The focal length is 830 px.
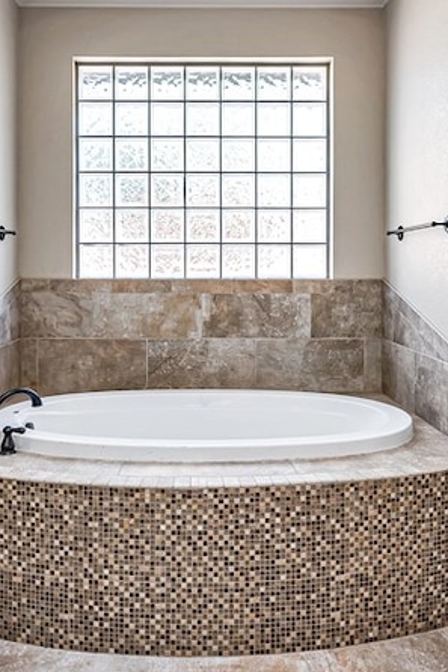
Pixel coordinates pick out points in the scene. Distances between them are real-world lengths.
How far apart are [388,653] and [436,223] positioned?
1581 mm

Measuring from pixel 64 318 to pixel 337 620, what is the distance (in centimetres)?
222

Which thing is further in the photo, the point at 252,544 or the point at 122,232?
the point at 122,232

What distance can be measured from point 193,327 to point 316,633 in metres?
1.95

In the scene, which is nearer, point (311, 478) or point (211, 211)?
point (311, 478)

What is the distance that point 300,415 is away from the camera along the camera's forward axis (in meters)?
3.97

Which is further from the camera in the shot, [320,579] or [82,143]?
[82,143]

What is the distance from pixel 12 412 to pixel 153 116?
6.06 ft

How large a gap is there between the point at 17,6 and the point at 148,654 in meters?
3.17

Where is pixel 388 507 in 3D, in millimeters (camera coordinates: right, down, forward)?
(520, 536, 2719)

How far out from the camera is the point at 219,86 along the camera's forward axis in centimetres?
439

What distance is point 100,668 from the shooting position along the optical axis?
2556mm

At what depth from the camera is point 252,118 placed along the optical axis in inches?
174

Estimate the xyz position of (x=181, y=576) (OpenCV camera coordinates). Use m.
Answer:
(-0.13, 0.73, 2.63)

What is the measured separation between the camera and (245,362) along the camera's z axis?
4.33 m

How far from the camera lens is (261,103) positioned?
4.41 m

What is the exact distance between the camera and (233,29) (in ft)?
13.9

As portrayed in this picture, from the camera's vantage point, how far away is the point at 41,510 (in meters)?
2.66

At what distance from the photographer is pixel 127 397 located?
13.3 feet

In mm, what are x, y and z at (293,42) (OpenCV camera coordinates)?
(364, -1543, 4272)

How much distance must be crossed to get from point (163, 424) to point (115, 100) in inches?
68.3
